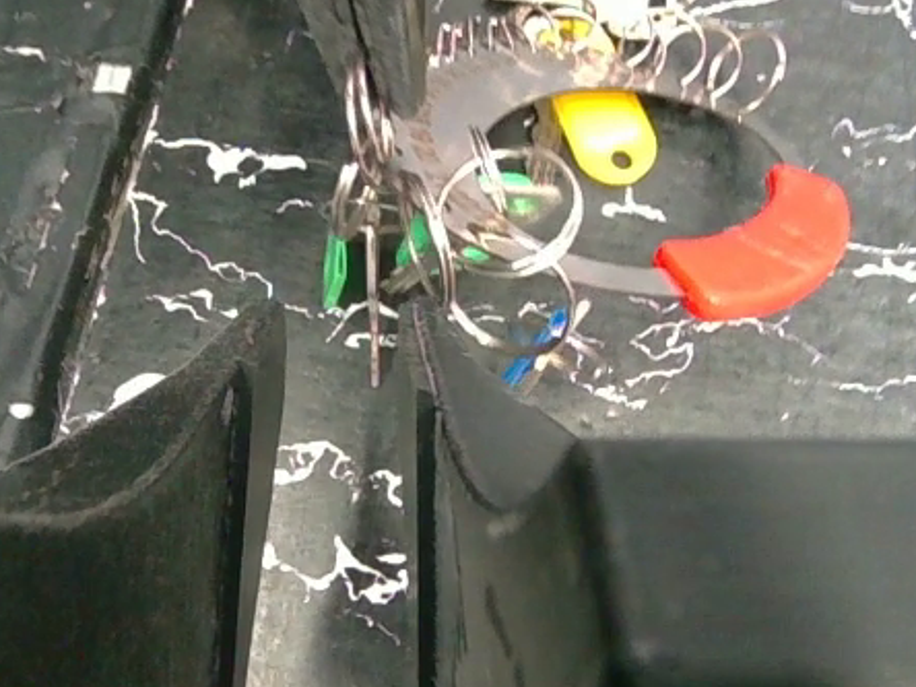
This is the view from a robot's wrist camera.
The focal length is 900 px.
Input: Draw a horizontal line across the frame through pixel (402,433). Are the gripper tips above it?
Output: yes
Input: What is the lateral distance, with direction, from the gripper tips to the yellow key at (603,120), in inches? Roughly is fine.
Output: 3 inches right
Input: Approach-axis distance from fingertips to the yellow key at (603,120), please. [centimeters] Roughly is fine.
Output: 9 centimeters
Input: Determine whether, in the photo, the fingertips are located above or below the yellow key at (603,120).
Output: below
